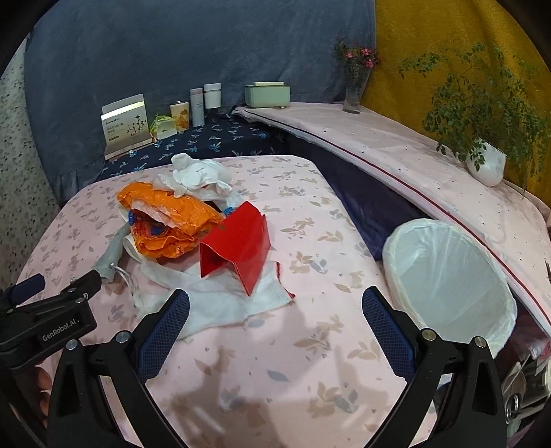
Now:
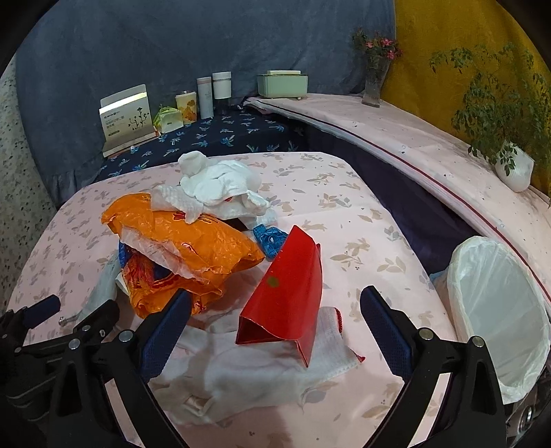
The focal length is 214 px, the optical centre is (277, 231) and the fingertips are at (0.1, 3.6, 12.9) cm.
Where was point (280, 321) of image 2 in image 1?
[225, 249]
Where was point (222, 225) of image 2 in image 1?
[198, 201]
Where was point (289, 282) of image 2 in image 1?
[235, 230]
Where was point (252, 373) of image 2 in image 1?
[211, 298]
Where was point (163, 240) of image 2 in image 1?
[159, 205]
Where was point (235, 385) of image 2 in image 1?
[198, 308]
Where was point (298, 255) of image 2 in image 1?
[245, 218]
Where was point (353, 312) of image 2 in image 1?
[292, 267]
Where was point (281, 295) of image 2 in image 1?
[227, 235]
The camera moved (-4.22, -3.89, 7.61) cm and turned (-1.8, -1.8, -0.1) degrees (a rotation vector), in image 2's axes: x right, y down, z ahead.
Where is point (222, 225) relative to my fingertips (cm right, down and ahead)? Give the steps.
Same point in image 1: (198, 201)
Lens distortion: too large to triangulate
Depth: about 16.3 cm
Right of the camera = (x - centre x) * depth / focal length = (222 - 277) * 16.3 / 214 = -4.2 cm
Down from the camera = (y - centre y) * depth / focal length = (225 - 231) * 16.3 / 214 = -0.5 cm
From the fingertips = (right, down, depth) - fingertips = (-4.2, -0.5, 16.3) - (0.1, 3.6, 12.9) = (-4.3, -4.1, 3.4) cm
Between the fingers? no
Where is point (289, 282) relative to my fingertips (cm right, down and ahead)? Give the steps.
Same point in image 1: (235, 230)
Lens distortion: small
Without the rotation = (235, 230) rotated by (1.8, 1.8, 0.1) degrees = (242, 223)
Shift in y = 223 - 282 = -59 px
Pixels from centre = 223 - 231 = -8 px
Depth = (focal length * move down - pixels from centre * move ahead) / shift = (214 * (-3.89) - (-8) * 7.61) / (-59) = (-832.46 - (-60.88)) / (-59) = -771.58 / (-59) = 13.1 cm
Right of the camera = (x - centre x) * depth / focal length = (289 - 277) * 13.1 / 214 = 0.7 cm
Down from the camera = (y - centre y) * depth / focal length = (282 - 231) * 13.1 / 214 = 3.1 cm
From the fingertips = (right, down, depth) - fingertips = (0.7, 3.1, 13.1) - (0.1, 3.6, 12.9) = (0.6, -0.5, 0.2) cm
Between the fingers? yes
